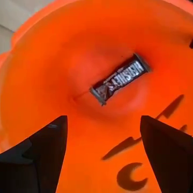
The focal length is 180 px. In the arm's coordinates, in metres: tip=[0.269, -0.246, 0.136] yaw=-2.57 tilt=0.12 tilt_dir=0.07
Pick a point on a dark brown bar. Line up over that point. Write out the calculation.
Dark brown bar: pixel (121, 79)
Going straight down, the gripper lands at: (110, 80)
Gap right in the picture: about 0.015 m
Gap up in the picture: about 0.002 m
Picture right, in the arm's axes = (cos(yaw), sin(yaw)) = (cos(-2.57), sin(-2.57)) = (-0.841, -0.541)
Picture up, in the arm's axes = (-sin(yaw), cos(yaw)) = (0.541, -0.841)
Move = gap right * picture right + gap up * picture up = 0.015 * (-0.841, -0.541) + 0.002 * (0.541, -0.841) = (-0.012, -0.010) m
New position = tip + move = (0.269, -0.246) + (-0.012, -0.010) = (0.257, -0.256) m
Distance to move = sqrt((-0.012)^2 + (-0.010)^2) = 0.016 m
Lined up before moving (within 0.02 m)? 0.016 < 0.02, so yes
